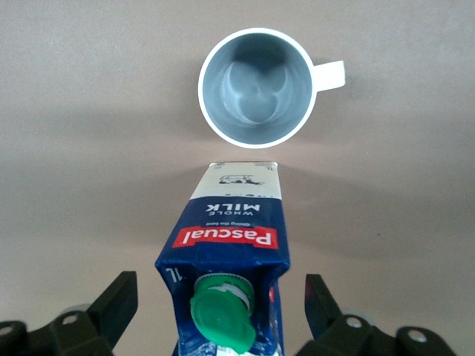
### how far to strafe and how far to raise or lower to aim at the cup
Needs 3.0 cm to the right and 15.0 cm up to point at the cup.

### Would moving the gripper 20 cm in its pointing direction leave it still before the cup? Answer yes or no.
no

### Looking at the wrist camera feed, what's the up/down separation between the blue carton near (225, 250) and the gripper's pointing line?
Should be 3.1 cm up.

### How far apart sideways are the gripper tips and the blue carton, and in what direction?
About 0.3 cm to the right, I think.

